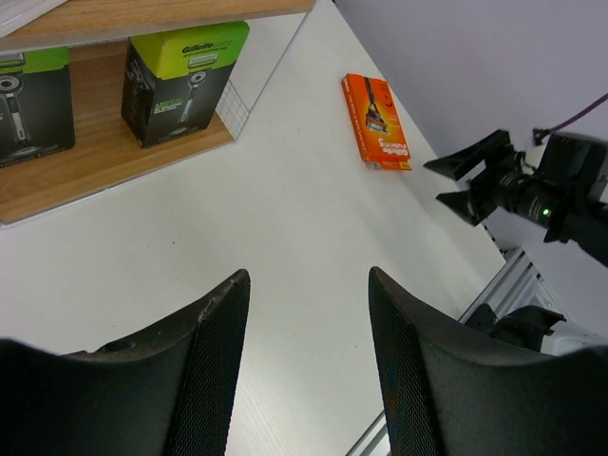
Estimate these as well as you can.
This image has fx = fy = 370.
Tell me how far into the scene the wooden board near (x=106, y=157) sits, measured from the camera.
0.443m
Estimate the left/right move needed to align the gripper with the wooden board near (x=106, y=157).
0.241m left
